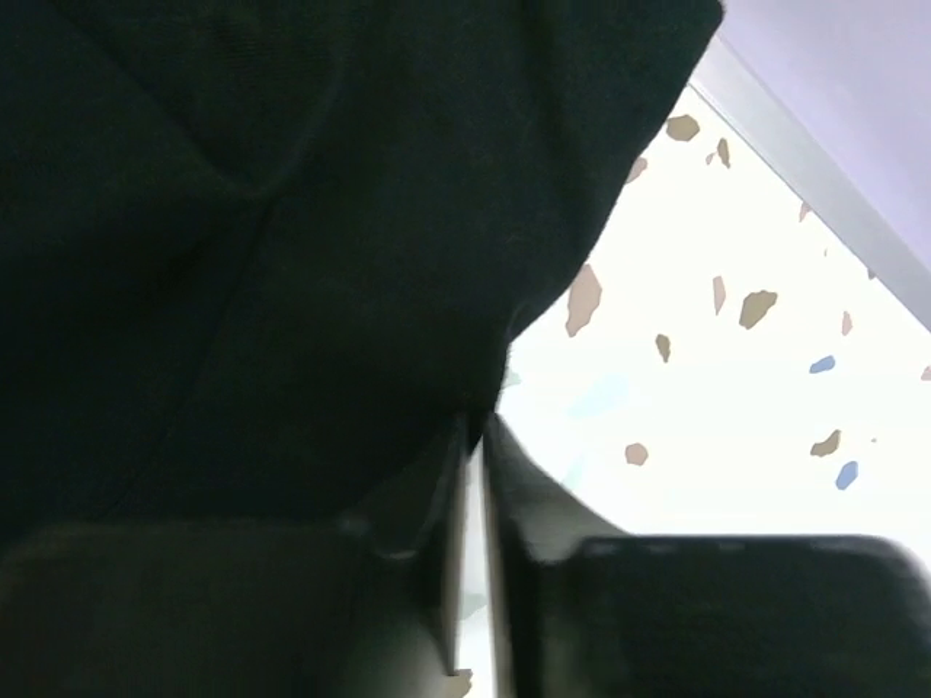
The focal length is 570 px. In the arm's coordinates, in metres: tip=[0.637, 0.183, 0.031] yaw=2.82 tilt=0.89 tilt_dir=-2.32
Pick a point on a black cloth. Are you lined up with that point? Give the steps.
Black cloth: pixel (288, 217)
Spot straight below the gripper: (471, 426)
Offset right in the picture ≈ -0.045 m
Offset up in the picture ≈ 0.050 m
Picture right, in the arm's axes = (cos(yaw), sin(yaw)) = (cos(2.82), sin(2.82)) = (-0.949, 0.316)
Picture up, in the arm's axes = (-sin(yaw), cos(yaw)) = (-0.316, -0.949)
Move = offset right * picture right + offset up * picture up = -0.045 * (-0.949, 0.316) + 0.050 * (-0.316, -0.949) = (0.027, -0.062) m
Goal = tip + move = (0.637, 0.183) + (0.027, -0.062) = (0.664, 0.121) m
Length of the move = sqrt(0.027^2 + (-0.062)^2) = 0.068 m
Lined up (within 0.02 m)? 0.068 >= 0.02, so no
